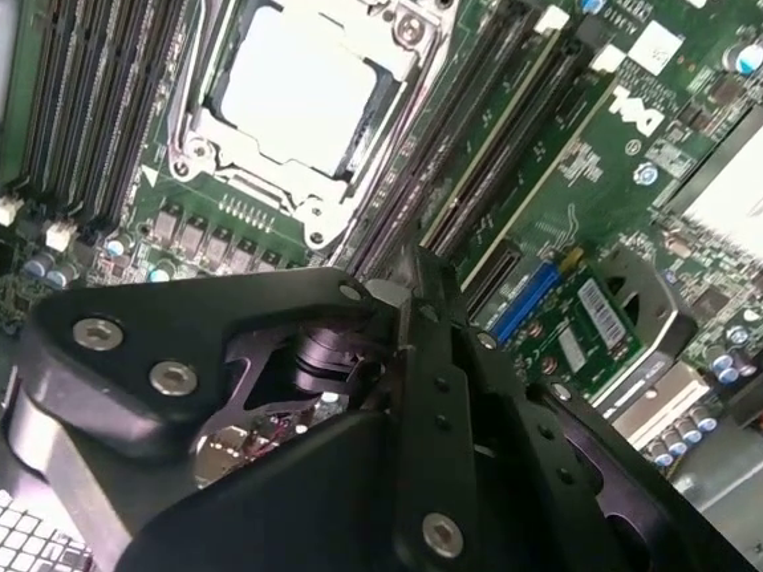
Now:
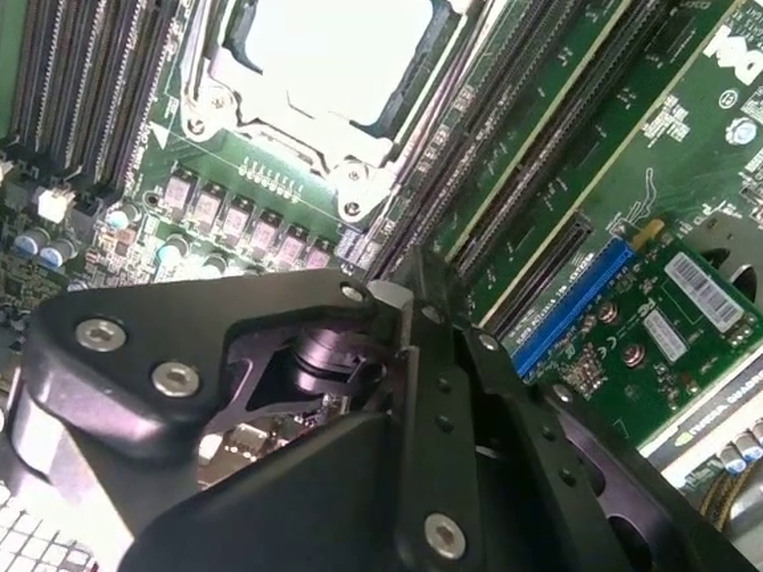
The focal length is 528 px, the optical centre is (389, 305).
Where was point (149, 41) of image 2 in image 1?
[140, 100]
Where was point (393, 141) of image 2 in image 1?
[348, 182]
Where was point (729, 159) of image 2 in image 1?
[637, 197]
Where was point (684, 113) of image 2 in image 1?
[596, 158]
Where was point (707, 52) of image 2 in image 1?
[612, 110]
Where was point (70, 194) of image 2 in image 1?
[73, 227]
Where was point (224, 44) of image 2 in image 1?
[204, 103]
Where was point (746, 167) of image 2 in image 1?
[653, 204]
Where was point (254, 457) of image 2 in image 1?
[236, 452]
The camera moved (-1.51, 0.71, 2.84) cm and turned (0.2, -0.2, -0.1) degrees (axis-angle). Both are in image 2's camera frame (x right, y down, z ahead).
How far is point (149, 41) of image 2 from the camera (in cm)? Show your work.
Match in image 1: (140, 100)
Lens distortion: small
Without the rotation = (140, 100) rotated by (-0.2, 0.2, 0.1) degrees = (143, 102)
Parallax in y = 102 - 41 = 61 px
Pixels from centre = 102 - 305 = -203 px
Depth = (focal length × move down - pixels from centre × move ahead) / parallax = (528 × 0.71 - (-203) × 2.84) / 61 = (374.88 - (-576.52)) / 61 = 951.4 / 61 = 15.6 cm
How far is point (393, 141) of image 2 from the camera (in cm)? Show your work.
Match in image 1: (348, 182)
Lens distortion: small
Without the rotation = (348, 182) rotated by (-0.2, 0.2, 0.1) degrees = (350, 184)
Parallax in x = 350 - 393 = -43 px
Pixels from centre = 350 - 389 = -39 px
Depth = (focal length × move right - pixels from centre × move ahead) / parallax = (528 × (-1.51) - (-39) × 2.84) / (-43) = (-797.28 - (-110.76)) / (-43) = -686.52 / (-43) = 16.0 cm
